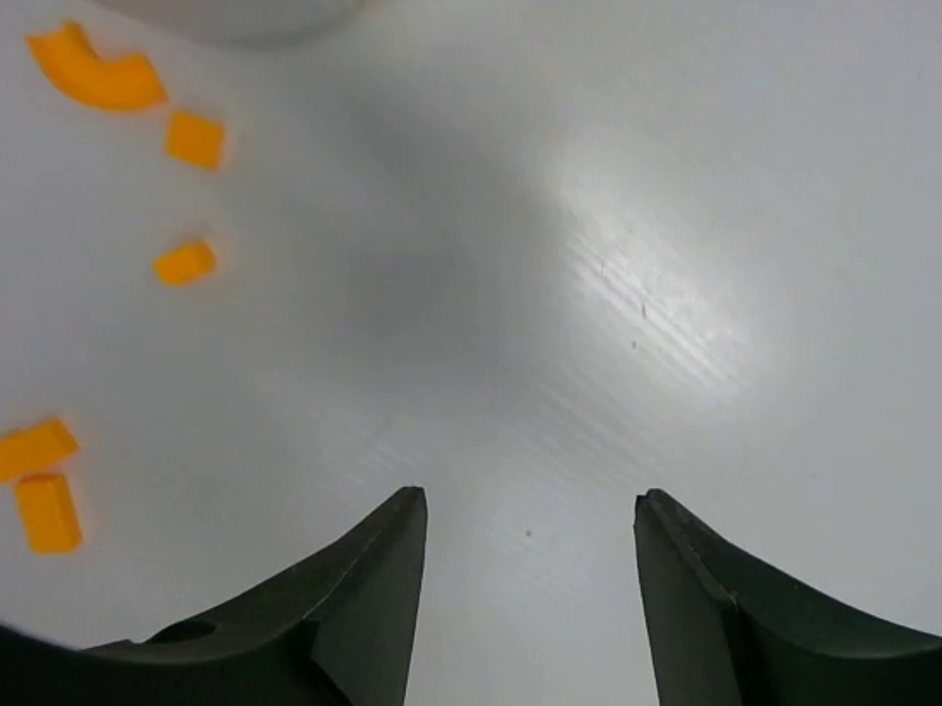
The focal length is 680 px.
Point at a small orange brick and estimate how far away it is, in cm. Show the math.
Position in the image: (196, 139)
Edges: (188, 161), (203, 117)
Size in pixels = √((203 - 188)² + (161 - 117)²) = 46 px
Physical size ≈ 1.6 cm
Distance = focal length × physical size / size in pixels = 680 × 1.6 / 46 = 23.7 cm
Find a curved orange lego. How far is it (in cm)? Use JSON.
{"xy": [124, 83], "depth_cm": 22.8}
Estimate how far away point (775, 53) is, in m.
0.241
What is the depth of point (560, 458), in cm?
28.6
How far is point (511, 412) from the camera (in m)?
0.278
